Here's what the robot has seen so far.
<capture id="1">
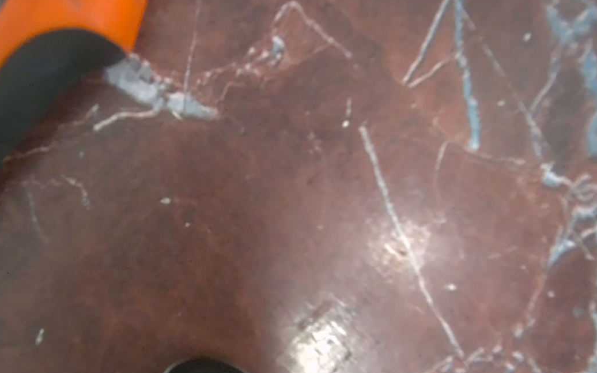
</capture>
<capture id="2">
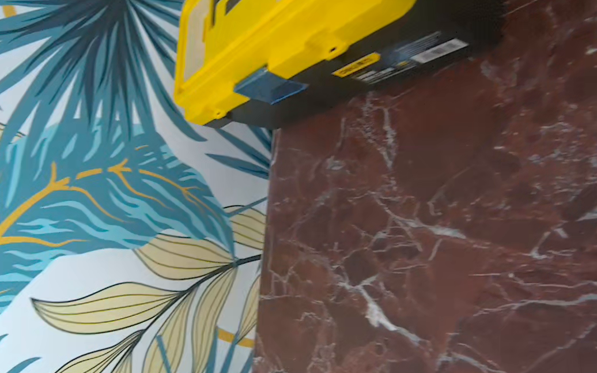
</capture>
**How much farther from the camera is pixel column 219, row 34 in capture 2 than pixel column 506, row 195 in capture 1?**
13.1 in

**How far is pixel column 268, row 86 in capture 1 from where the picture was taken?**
3.6 in

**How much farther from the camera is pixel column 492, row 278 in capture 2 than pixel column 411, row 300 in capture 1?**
10.5 in

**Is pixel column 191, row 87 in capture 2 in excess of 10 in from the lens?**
Yes

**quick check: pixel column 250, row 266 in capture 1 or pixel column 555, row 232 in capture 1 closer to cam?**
Pixel column 250, row 266 in capture 1

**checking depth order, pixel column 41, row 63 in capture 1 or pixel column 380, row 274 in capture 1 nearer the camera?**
Pixel column 41, row 63 in capture 1

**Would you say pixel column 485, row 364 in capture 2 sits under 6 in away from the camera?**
No

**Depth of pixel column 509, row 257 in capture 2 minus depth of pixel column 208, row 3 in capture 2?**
-4.5 in

